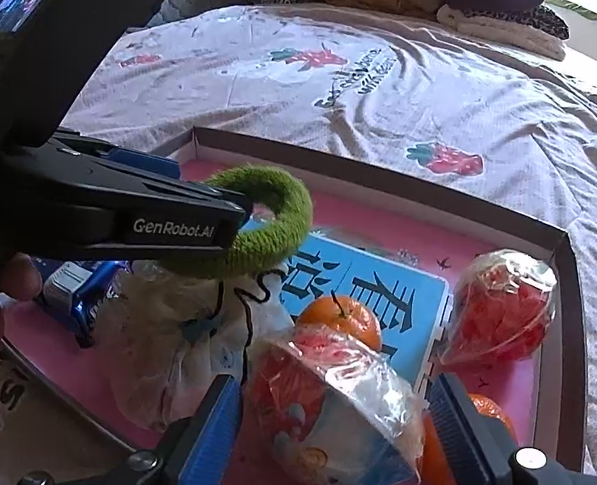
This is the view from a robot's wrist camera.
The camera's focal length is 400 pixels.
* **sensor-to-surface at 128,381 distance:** 14.5 centimetres
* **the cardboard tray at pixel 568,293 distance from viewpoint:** 18.8 centimetres
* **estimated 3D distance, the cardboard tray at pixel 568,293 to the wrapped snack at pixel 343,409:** 16.7 centimetres
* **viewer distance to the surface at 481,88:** 48.7 centimetres
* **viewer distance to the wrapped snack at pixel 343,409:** 10.3 centimetres
